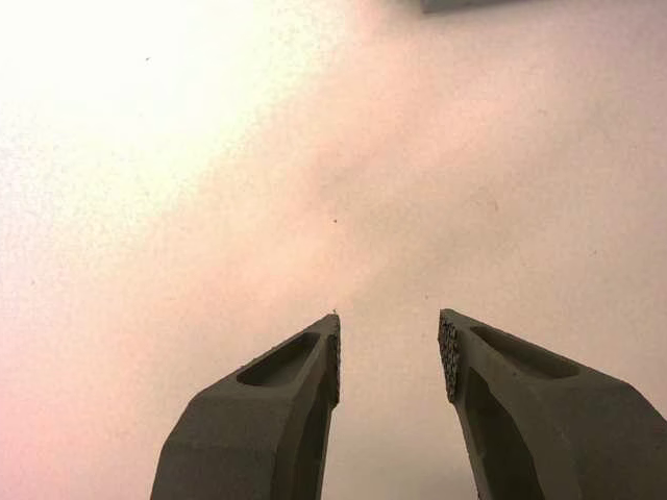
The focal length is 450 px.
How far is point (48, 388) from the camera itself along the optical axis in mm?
342

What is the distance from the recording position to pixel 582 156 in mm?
284

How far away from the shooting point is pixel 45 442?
351 millimetres

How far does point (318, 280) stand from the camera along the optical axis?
0.31 m

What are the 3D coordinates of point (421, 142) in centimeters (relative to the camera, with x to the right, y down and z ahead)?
(5.7, -7.0, 28.9)

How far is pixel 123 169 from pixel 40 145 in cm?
5.6

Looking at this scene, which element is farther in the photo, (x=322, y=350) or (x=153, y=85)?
(x=153, y=85)

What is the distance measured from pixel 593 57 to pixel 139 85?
28.8 centimetres

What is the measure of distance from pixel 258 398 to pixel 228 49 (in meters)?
0.26

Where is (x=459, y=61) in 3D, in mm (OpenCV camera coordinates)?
(79, -118, 278)

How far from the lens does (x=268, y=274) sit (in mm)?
313

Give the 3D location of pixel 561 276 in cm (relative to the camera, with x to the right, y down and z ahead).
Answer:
(15.7, 1.8, 30.1)

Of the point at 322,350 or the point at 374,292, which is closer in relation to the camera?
the point at 322,350

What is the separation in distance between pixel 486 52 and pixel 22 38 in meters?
0.29

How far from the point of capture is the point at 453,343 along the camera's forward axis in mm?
126

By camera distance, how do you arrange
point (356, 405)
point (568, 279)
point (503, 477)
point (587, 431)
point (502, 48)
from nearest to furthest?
point (587, 431) → point (503, 477) → point (502, 48) → point (568, 279) → point (356, 405)

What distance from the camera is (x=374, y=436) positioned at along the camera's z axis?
333 millimetres

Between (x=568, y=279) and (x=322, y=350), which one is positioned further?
(x=568, y=279)

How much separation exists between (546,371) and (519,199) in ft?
0.74

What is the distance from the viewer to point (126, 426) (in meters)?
0.34

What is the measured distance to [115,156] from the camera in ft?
1.00

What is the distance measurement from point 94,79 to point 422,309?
0.26 meters

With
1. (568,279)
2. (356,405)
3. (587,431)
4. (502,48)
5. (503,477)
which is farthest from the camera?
(356,405)
